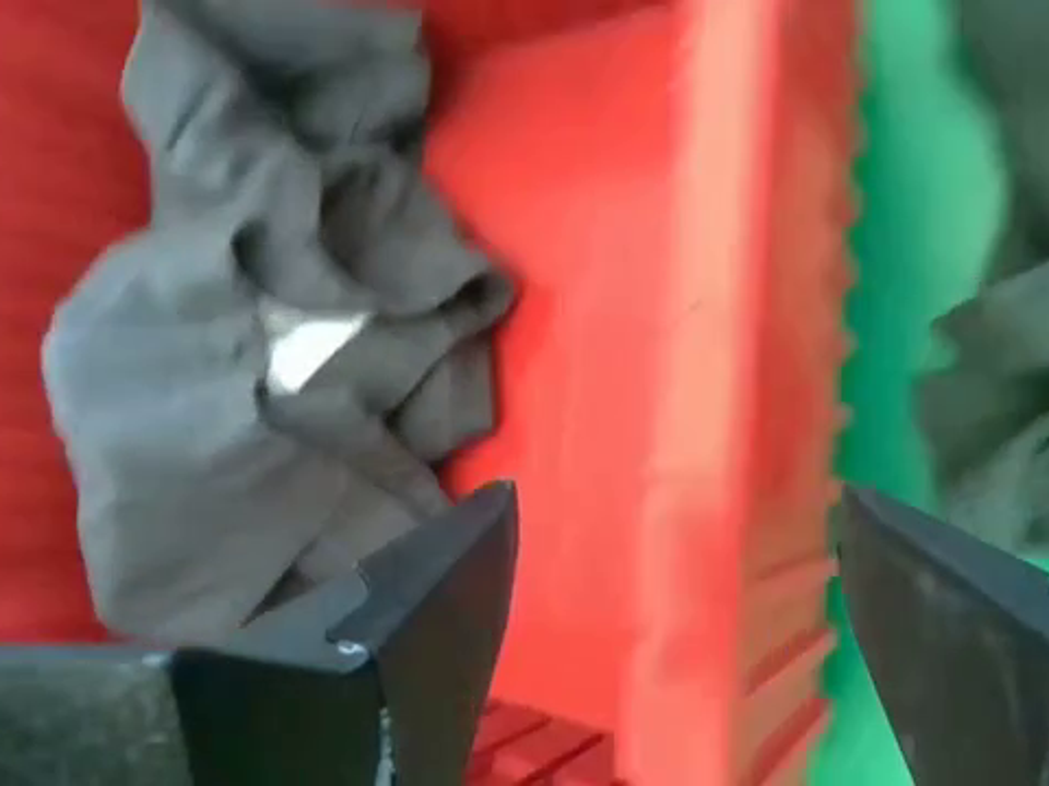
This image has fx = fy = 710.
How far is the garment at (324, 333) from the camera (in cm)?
34.3
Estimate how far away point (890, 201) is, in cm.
34.1
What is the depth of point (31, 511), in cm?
37.1
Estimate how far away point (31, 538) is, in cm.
37.0
